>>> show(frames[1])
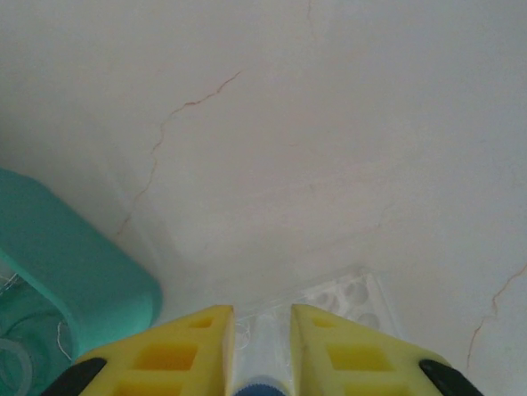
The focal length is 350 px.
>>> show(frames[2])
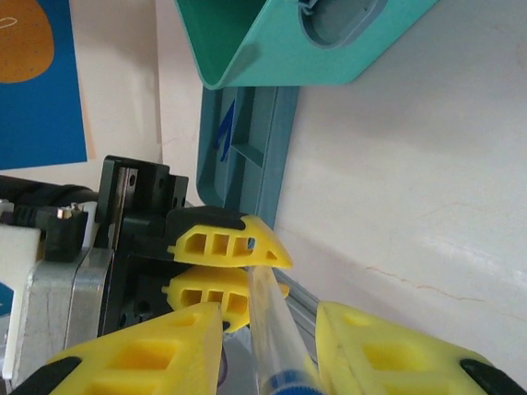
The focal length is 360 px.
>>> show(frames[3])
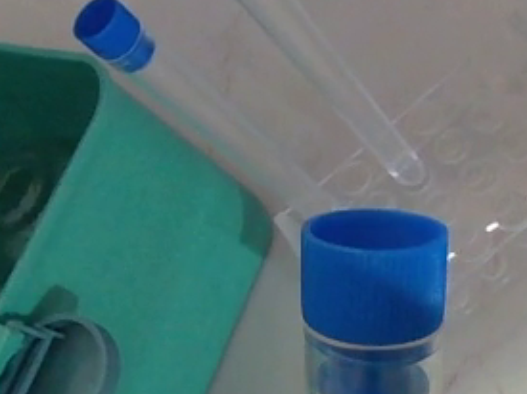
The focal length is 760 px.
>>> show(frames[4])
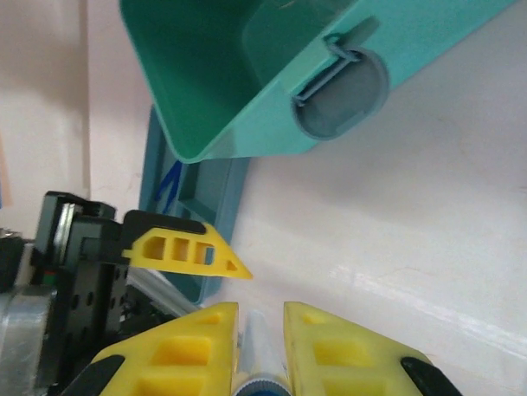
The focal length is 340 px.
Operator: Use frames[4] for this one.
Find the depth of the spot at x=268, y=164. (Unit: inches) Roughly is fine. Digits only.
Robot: 13
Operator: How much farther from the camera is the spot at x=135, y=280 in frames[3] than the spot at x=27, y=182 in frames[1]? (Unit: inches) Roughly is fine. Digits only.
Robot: 2
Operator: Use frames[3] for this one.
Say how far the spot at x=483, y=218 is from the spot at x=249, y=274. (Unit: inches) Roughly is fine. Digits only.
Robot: 4
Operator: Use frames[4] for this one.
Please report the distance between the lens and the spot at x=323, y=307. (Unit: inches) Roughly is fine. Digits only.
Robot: 12
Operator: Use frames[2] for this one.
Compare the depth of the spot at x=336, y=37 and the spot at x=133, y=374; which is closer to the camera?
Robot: spot at x=133, y=374
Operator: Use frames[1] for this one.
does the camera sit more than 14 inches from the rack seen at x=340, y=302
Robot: No.
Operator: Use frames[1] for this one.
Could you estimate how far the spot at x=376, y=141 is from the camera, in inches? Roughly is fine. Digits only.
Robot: 10
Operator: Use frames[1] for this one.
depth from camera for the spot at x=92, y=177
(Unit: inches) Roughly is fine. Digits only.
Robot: 10
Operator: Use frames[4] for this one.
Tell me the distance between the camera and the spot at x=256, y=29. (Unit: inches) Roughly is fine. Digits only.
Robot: 13
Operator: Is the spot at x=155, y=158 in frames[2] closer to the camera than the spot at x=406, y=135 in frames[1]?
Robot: No.
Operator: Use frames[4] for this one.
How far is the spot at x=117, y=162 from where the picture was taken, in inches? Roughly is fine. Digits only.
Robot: 21
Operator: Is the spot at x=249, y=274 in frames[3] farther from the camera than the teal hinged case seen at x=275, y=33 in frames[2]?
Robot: Yes.
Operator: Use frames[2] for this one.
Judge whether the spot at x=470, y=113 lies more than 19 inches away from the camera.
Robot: No.
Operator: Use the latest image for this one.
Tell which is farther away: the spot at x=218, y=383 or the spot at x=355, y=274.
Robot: spot at x=355, y=274
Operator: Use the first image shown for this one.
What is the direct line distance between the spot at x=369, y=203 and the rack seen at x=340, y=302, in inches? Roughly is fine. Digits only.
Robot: 3
